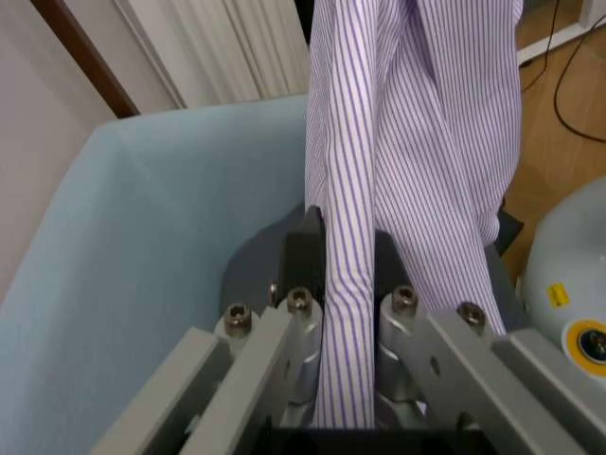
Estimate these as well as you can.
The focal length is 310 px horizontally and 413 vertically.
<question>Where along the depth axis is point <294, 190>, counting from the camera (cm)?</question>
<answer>74 centimeters.</answer>
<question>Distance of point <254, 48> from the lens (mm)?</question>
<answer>1120 millimeters.</answer>
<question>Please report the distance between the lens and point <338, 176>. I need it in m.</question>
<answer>0.11 meters.</answer>
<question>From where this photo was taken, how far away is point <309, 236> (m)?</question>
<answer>0.12 meters.</answer>
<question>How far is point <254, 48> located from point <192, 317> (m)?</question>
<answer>0.78 meters.</answer>
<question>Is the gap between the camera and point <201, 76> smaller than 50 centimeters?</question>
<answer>No.</answer>
